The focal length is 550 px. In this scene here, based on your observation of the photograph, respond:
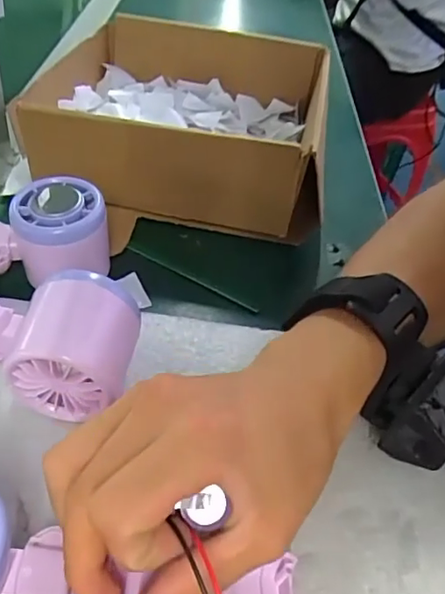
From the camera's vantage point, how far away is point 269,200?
0.390 metres

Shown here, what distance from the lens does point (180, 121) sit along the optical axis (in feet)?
1.622

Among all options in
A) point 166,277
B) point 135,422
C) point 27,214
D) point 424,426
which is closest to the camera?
point 135,422

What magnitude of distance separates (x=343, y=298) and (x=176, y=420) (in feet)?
0.407

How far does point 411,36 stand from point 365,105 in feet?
0.529

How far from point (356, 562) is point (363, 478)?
42 millimetres

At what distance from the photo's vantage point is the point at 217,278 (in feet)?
1.230

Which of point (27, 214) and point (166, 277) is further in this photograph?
point (166, 277)

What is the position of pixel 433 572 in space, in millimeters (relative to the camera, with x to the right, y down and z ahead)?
(88, 116, 235)

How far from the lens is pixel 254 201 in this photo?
39.2 cm

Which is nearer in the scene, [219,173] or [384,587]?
[384,587]

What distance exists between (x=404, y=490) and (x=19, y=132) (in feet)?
1.087

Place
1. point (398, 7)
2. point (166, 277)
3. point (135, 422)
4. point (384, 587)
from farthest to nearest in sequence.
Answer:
point (398, 7), point (166, 277), point (384, 587), point (135, 422)

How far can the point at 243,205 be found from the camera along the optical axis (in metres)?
0.396

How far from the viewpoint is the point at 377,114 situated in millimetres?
1350

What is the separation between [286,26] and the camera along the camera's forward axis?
3.328ft

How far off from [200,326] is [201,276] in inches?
2.41

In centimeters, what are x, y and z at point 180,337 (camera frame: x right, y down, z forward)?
(-2.5, 2.4, 31.0)

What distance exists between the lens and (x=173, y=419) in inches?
6.87

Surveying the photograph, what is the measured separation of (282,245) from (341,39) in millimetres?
1054

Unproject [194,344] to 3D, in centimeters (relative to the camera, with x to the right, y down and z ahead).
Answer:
(-1.7, 2.8, 31.0)

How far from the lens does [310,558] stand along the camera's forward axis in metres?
0.234
